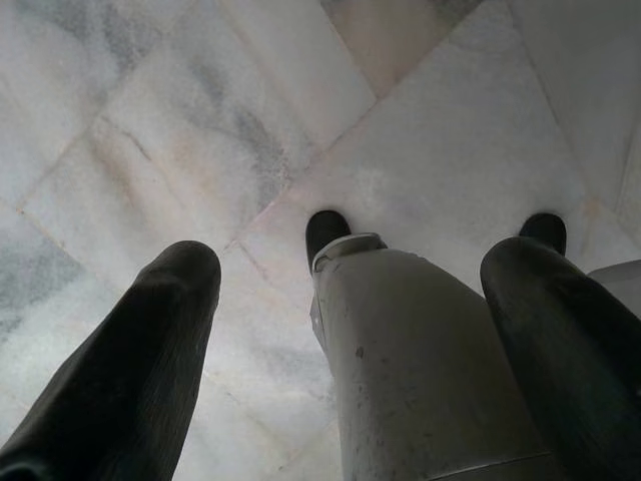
- How far does the camera sit from the floor near 151,149? Use a full sentence.
- In camera coordinates, the floor near 151,149 has a depth of 57.9 centimetres.
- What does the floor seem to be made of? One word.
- Marble
- Which sits in front relative to the camera, the point at 391,77 or the point at 582,318? Use a full sentence.
- From the camera's viewpoint, the closer of the point at 391,77 and the point at 582,318 is the point at 582,318.
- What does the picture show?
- Two dark gripper fingers are above a pale tiled floor, with a greyish trouser leg and dark shoe tips between and beside them.
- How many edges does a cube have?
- Twelve edges
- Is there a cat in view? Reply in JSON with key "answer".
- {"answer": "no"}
- So how far away from us is the point at 358,217 in this picture? Use a full sentence.
- The image puts the point at 358,217 at a depth of 58.7 centimetres.
- Along the viewing direction, how far away is the point at 206,227? Use a full sentence.
- Looking through the camera, the point at 206,227 is about 59.2 centimetres away.
